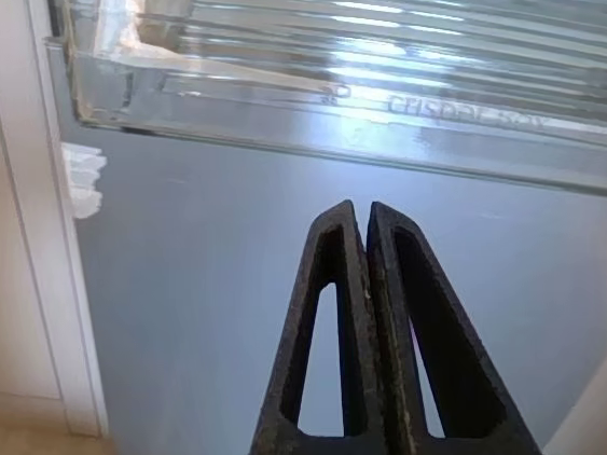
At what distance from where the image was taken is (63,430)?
1.177 m

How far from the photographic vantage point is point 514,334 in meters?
0.806

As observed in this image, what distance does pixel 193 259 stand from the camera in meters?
0.751

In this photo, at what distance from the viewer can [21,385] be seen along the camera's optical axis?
1093 millimetres

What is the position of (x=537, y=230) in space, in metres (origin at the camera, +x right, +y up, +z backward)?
(0.230, -0.002, -0.696)

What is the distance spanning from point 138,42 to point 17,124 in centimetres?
36.9

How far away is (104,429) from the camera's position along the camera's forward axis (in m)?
1.161

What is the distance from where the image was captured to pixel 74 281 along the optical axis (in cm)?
91.7

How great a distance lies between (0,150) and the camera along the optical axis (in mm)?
777

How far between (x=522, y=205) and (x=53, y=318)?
2.111 ft

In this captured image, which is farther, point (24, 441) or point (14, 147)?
point (24, 441)

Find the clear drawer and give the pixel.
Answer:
[430,112]

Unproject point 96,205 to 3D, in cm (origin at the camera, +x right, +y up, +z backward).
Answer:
(-20.6, 2.2, -70.8)

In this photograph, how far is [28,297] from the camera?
945 millimetres

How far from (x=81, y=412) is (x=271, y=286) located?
1.746ft

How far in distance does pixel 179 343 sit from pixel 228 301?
0.104 meters
